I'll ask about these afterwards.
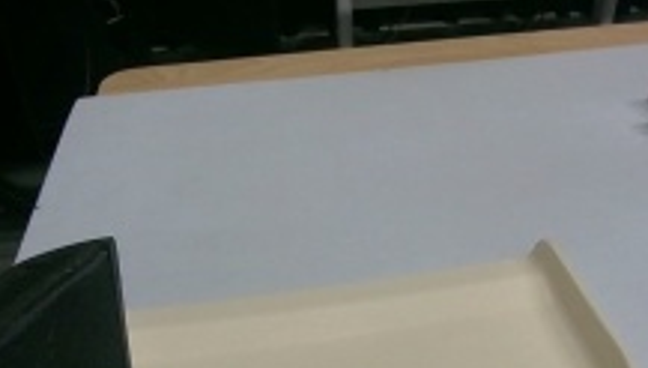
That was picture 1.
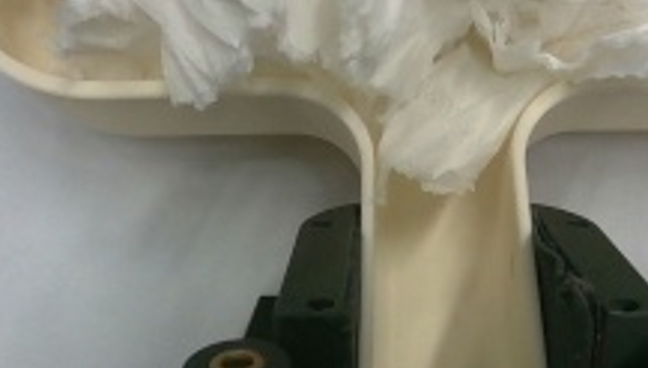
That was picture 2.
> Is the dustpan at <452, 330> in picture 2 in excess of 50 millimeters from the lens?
yes
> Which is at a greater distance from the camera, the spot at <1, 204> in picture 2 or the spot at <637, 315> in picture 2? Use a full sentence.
Of the pair the spot at <1, 204> in picture 2 and the spot at <637, 315> in picture 2, the one farther out is the spot at <1, 204> in picture 2.
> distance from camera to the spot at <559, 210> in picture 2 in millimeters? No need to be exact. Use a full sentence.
The scene depth at the spot at <559, 210> in picture 2 is 89 millimeters.
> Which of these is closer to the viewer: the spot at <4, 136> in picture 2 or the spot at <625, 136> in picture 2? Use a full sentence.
Comparing the spot at <4, 136> in picture 2 with the spot at <625, 136> in picture 2, the nearer to the camera is the spot at <625, 136> in picture 2.
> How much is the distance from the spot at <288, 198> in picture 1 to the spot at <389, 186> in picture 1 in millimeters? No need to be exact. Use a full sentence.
Measured point to point, the spot at <288, 198> in picture 1 and the spot at <389, 186> in picture 1 are 50 millimeters apart.
